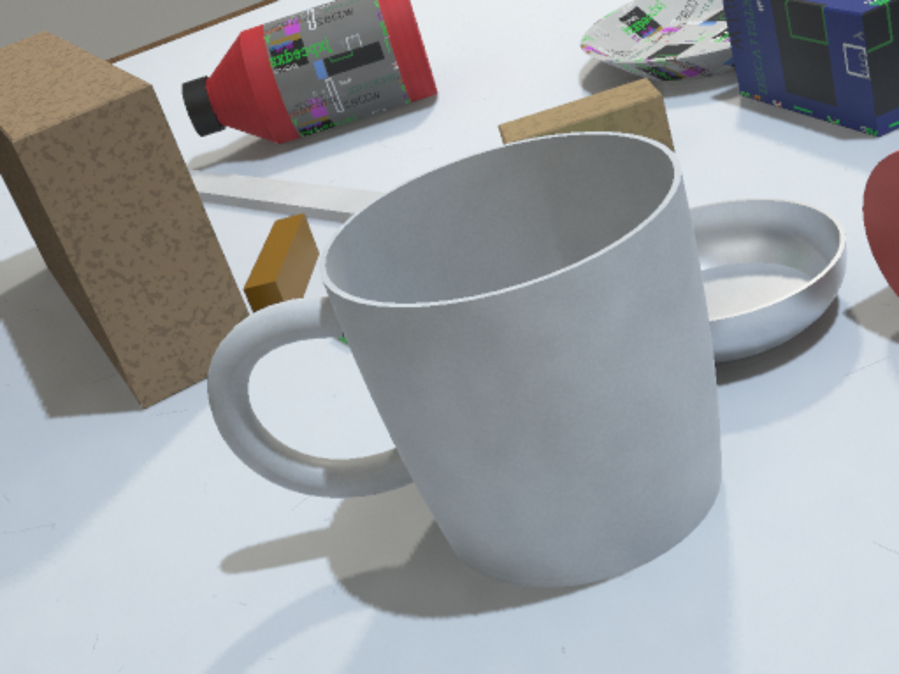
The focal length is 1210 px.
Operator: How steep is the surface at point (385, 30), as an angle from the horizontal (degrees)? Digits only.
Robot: 61
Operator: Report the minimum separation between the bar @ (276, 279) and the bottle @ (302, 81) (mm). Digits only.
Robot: 143
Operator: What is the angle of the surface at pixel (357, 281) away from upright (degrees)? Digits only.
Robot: 1
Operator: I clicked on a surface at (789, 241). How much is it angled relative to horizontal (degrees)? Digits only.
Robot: 58
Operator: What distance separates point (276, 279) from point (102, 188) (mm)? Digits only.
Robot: 74
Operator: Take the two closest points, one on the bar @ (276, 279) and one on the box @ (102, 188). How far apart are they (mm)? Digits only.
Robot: 4
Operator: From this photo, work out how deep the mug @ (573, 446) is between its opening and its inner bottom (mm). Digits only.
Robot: 77
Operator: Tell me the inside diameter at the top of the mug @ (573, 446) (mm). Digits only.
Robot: 81
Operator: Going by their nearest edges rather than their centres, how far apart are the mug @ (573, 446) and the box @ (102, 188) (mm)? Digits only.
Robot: 120
